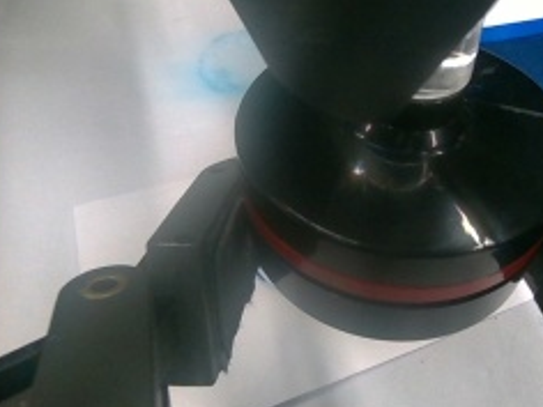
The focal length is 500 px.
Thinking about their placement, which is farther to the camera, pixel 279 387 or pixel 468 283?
pixel 279 387

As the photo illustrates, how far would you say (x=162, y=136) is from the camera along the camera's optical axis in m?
0.201

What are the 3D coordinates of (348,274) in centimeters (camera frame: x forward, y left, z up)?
(7.2, -1.1, -1.0)

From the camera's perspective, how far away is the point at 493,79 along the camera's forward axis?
0.078 m

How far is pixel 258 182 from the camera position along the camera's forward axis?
0.248 ft

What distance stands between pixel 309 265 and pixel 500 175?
0.032 meters

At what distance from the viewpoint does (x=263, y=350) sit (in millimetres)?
154

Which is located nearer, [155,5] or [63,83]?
[63,83]

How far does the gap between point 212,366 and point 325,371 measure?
83 mm

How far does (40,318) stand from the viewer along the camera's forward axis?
0.162 metres

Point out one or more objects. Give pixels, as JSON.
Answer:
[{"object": "red band", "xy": [380, 290]}]

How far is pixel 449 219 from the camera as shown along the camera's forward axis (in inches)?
2.67

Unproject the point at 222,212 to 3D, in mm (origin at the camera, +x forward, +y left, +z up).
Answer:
(80, 7, -1)

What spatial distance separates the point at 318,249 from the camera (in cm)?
7.2

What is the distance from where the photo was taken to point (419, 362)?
0.492ft

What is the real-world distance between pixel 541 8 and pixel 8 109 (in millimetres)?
261

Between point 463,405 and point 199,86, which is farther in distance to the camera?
point 199,86
